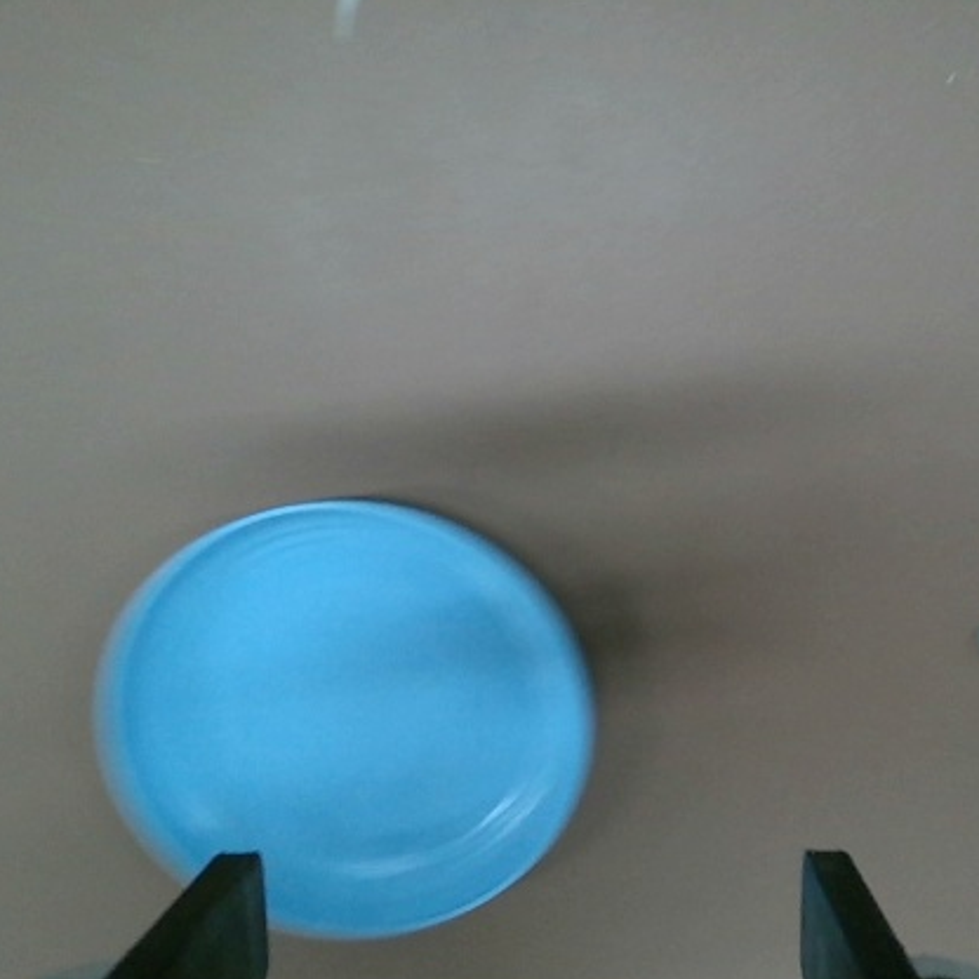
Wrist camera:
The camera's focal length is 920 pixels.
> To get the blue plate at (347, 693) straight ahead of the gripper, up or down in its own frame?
Down.
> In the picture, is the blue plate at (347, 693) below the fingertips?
No.
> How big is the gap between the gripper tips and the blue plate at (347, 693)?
Approximately 24.9 centimeters.
